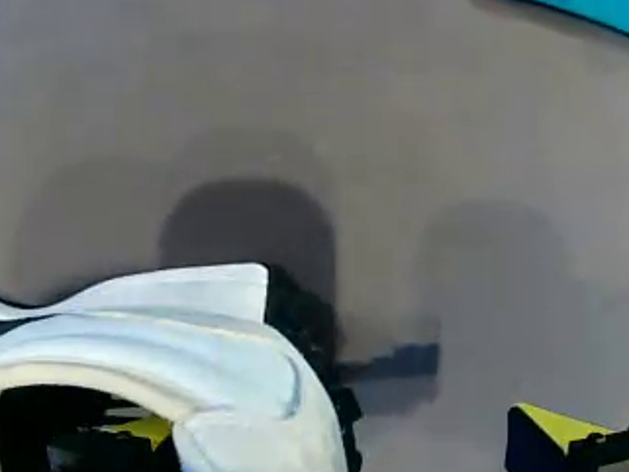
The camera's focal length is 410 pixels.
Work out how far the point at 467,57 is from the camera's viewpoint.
17.4 cm.

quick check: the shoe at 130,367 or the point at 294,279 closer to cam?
The shoe at 130,367.

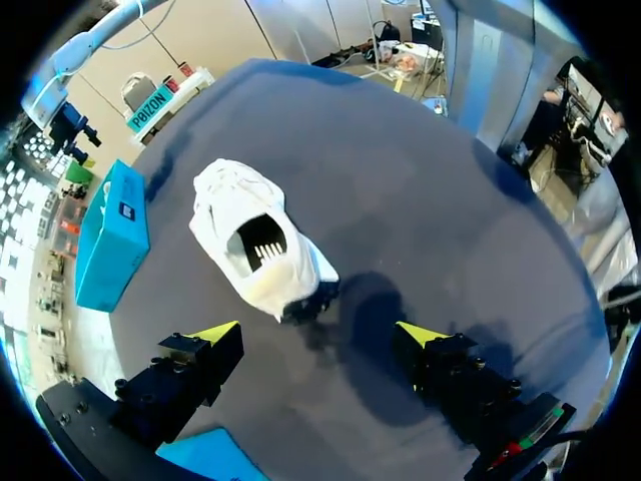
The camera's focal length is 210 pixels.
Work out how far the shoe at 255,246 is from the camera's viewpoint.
25.2 cm.

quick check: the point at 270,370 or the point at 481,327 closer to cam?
The point at 481,327.

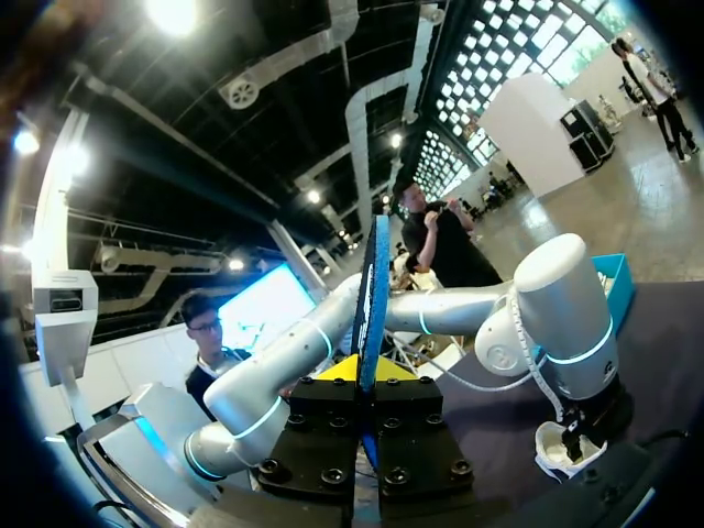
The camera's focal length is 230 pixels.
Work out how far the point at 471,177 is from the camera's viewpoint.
675.4 cm.

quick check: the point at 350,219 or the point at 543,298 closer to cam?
The point at 543,298.

